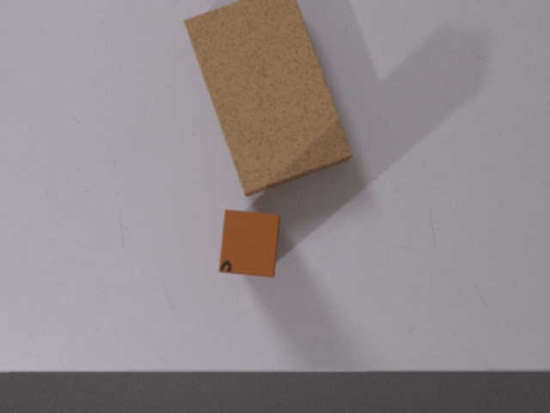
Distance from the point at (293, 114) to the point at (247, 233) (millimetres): 115
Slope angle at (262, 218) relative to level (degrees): 2
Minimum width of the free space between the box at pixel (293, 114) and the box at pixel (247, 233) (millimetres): 14
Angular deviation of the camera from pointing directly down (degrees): 3
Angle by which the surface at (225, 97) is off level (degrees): 0
